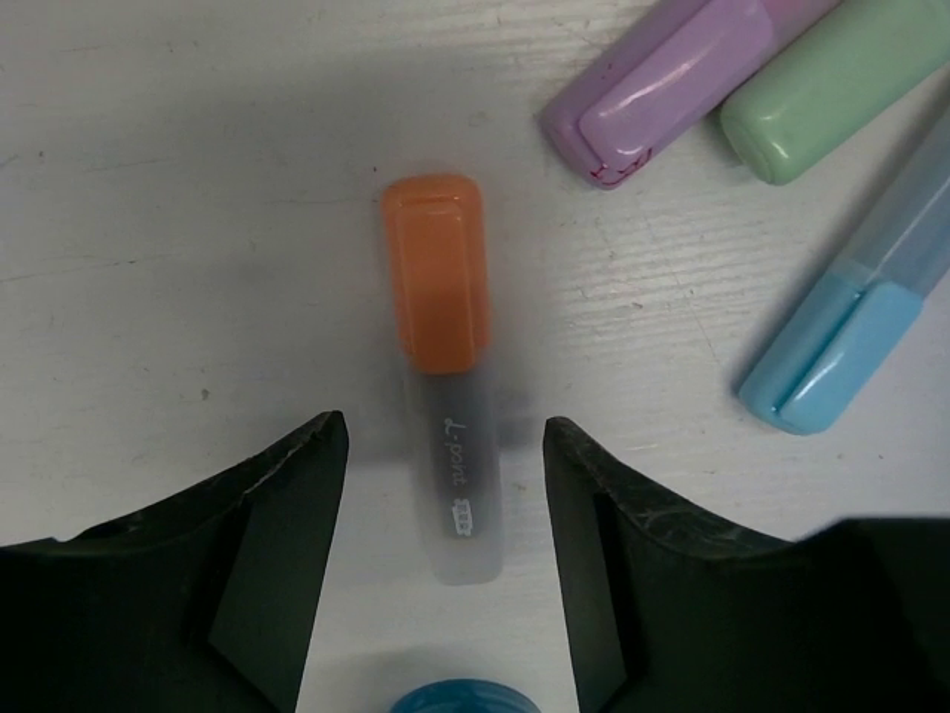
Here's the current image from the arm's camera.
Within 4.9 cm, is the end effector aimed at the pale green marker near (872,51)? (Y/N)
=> N
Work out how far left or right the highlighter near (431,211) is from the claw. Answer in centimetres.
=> left 0.2
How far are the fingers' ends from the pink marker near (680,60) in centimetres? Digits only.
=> 9.7
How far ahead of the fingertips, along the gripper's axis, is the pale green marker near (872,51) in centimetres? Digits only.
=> 3.9
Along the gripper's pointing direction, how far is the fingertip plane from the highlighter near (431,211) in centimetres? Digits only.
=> 2.5
